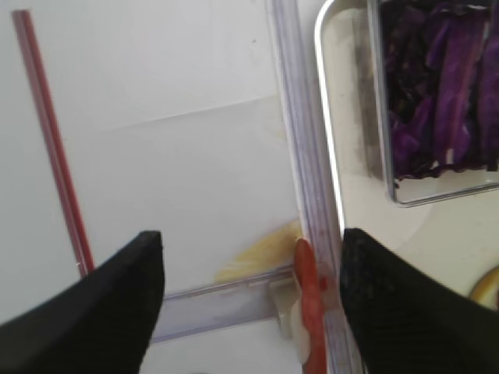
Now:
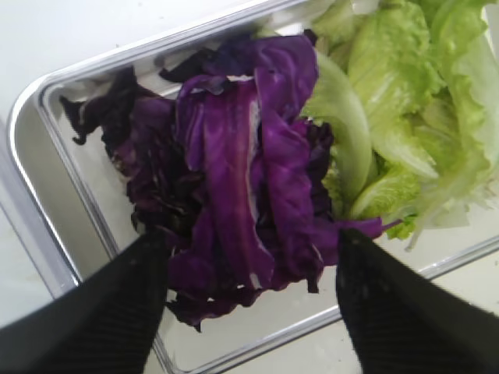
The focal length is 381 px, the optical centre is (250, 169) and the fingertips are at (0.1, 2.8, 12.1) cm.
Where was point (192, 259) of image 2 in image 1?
[404, 135]
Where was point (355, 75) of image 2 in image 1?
out of view
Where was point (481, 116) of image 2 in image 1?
out of view
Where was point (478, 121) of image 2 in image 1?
out of view
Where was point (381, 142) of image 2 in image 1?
out of view
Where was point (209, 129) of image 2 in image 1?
[452, 37]
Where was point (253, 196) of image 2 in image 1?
[469, 90]
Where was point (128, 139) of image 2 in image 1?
[389, 36]
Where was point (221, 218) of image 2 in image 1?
[442, 101]
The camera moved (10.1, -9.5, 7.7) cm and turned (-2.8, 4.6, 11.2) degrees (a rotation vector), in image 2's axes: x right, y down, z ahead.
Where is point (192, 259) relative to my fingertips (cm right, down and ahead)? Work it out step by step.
In image 1: (404, 135)
Lens distortion: small
With the camera's turn undone = (404, 135) rotated by (2.8, -4.6, -11.2) degrees = (360, 92)
Parallax in x = 360 − 192 = 168 px
Pixels from centre = 360 − 250 = 110 px
Depth = (focal length × move right − pixels from centre × move ahead) ÷ parallax = (381 × 10.1 − 110 × 7.7) ÷ 168 = (3848.1 − 847) ÷ 168 = 3001.1 ÷ 168 = 17.9 cm
Right of the camera = (x − centre x) × depth ÷ focal length = (192 − 250) × 17.9 ÷ 381 = -2.7 cm
Down from the camera = (y − centre y) × depth ÷ focal length = (259 − 169) × 17.9 ÷ 381 = 4.2 cm
From the fingertips = (right, down, depth) − fingertips = (-2.7, 4.2, 17.9) − (0.1, 2.8, 12.1) = (-2.8, 1.4, 5.8) cm
Between the fingers? no
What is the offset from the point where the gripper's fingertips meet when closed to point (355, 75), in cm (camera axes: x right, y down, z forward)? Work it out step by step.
In image 1: out of view, so can't triangulate
Depth by eye ≈ 16.3 cm
Right of the camera = (x − centre x) × depth ÷ focal length = (355 − 250) × 16.3 ÷ 381 = 4.5 cm
Down from the camera = (y − centre y) × depth ÷ focal length = (75 − 169) × 16.3 ÷ 381 = -4.0 cm
From the fingertips = (right, down, depth) − fingertips = (4.5, -4.0, 16.3) − (0.1, 2.8, 12.1) = (4.4, -6.8, 4.2) cm
Between the fingers? no
